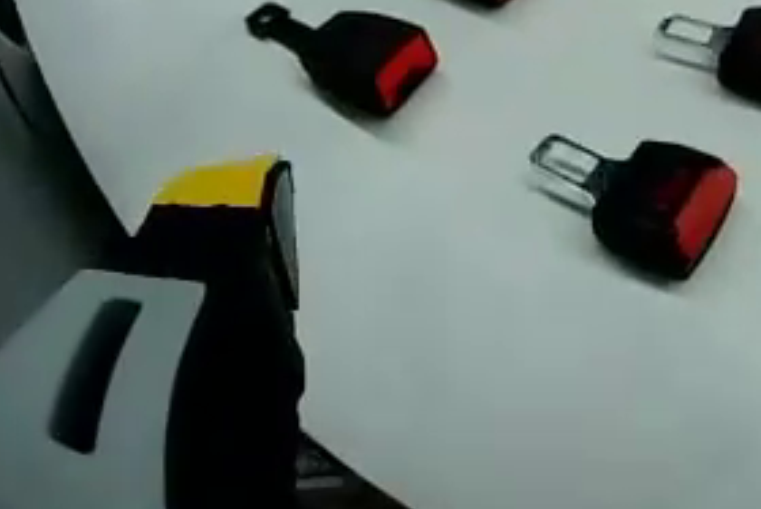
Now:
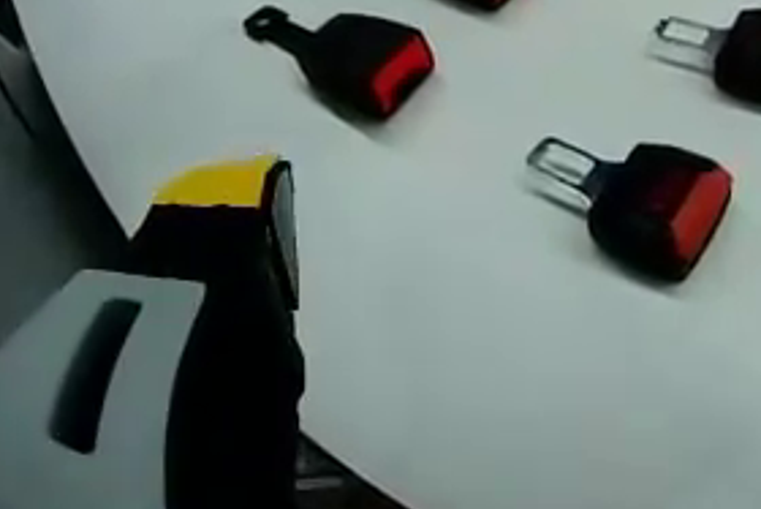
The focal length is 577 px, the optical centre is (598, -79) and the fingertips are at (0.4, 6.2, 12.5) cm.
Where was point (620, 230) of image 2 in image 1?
[623, 229]
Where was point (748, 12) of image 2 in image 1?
[753, 10]
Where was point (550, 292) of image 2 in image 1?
[553, 290]
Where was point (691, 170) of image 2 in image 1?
[696, 167]
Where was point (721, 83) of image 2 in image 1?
[725, 80]
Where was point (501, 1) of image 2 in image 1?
out of view
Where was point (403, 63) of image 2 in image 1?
[406, 61]
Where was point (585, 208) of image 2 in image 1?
[589, 206]
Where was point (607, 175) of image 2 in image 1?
[611, 173]
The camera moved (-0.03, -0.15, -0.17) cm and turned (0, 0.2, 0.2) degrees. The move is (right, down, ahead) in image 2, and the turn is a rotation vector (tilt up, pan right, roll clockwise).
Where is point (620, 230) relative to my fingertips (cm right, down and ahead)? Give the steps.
In image 1: (623, 229)
Lens distortion: too large to triangulate
Depth by eye ≈ 21.2 cm
Right of the camera ≈ 0.9 cm
Down from the camera ≈ 12.7 cm
From the fingertips = (right, down, depth) - fingertips = (0.9, 12.7, 21.2) - (0.4, 6.2, 12.5) = (0.5, 6.5, 8.7) cm
Is that point where the fingertips would close? no
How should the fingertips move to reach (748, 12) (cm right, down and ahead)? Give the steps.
In image 1: (753, 10)
Lens distortion: small
With the camera's turn undone = (753, 10) rotated by (0, -0.2, -0.2) degrees = (751, 9)
Parallax in x = 751 - 748 = 3 px, too small to triangulate
Depth by eye ≈ 32.5 cm
Right of the camera ≈ 8.7 cm
Down from the camera ≈ 5.3 cm
From the fingertips = (right, down, depth) - fingertips = (8.7, 5.3, 32.5) - (0.4, 6.2, 12.5) = (8.3, -0.9, 20.0) cm
Is that point where the fingertips would close? no
